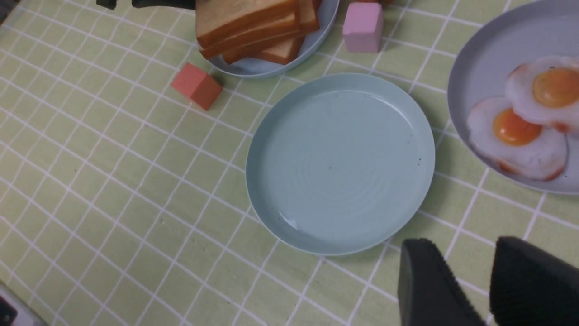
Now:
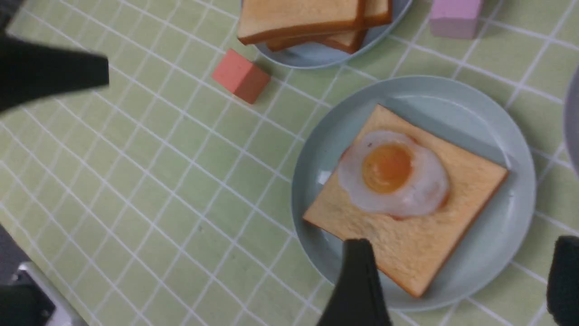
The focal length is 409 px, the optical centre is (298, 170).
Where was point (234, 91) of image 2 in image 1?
[191, 95]
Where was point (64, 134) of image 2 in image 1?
[28, 151]
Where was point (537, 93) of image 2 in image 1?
[429, 85]
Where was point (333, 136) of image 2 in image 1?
[276, 129]
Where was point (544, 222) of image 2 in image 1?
[443, 179]
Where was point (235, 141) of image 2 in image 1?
[193, 141]
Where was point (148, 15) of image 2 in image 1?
[111, 44]
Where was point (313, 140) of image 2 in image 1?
[260, 132]
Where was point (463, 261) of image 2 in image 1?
[384, 216]
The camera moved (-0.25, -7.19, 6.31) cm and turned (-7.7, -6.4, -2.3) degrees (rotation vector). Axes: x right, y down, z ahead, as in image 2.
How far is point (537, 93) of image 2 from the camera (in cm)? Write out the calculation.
Match in image 1: (429, 85)
Lens distortion: small
Corrected for the turn = (429, 85) rotated by (7.7, 6.4, 2.3) degrees = (493, 27)
Disparity in y = 27 - 93 = -66 px
Pixels from centre = 27 - 170 = -143 px
Depth = (focal length · move down - pixels from centre · move ahead) / disparity = (409 · (-7.19) - (-143) · 6.31) / (-66) = (-2940.71 - (-902.33)) / (-66) = -2038.38 / (-66) = 30.9 cm
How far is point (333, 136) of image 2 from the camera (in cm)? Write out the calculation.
Match in image 1: (276, 129)
Lens distortion: small
Corrected for the turn = (276, 129) rotated by (7.7, 6.4, 2.3) degrees = (325, 72)
Disparity in y = 72 - 136 = -64 px
Pixels from centre = 72 - 170 = -98 px
Depth = (focal length · move down - pixels from centre · move ahead) / disparity = (409 · (-7.19) - (-98) · 6.31) / (-64) = (-2940.71 - (-618.38)) / (-64) = -2322.33 / (-64) = 36.3 cm
